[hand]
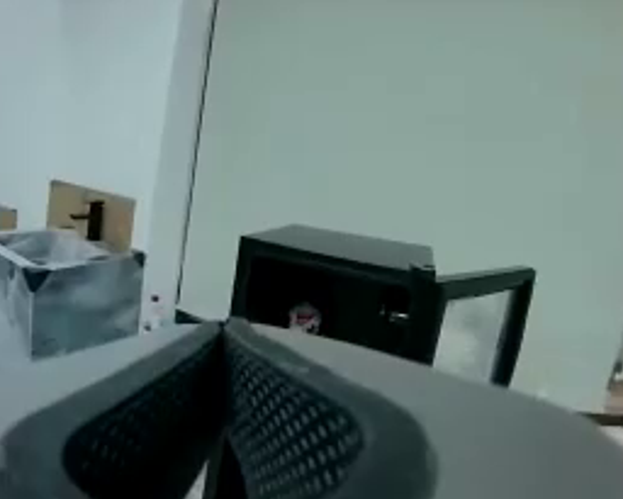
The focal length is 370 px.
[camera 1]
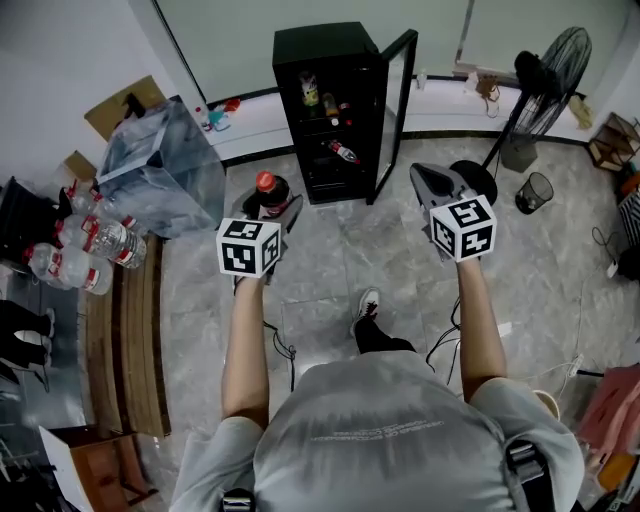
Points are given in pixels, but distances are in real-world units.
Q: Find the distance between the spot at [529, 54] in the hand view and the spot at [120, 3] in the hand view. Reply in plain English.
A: The segment joining the spot at [529, 54] in the hand view and the spot at [120, 3] in the hand view has a length of 1.608m.
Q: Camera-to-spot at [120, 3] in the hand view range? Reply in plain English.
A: The spot at [120, 3] in the hand view has a depth from the camera of 1.174m.
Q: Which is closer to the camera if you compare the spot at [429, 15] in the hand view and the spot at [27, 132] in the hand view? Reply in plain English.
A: In the comparison between the spot at [429, 15] in the hand view and the spot at [27, 132] in the hand view, the closer to the camera is the spot at [429, 15] in the hand view.
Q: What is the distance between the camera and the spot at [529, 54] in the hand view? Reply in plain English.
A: The spot at [529, 54] in the hand view sits 1.028m from the camera.
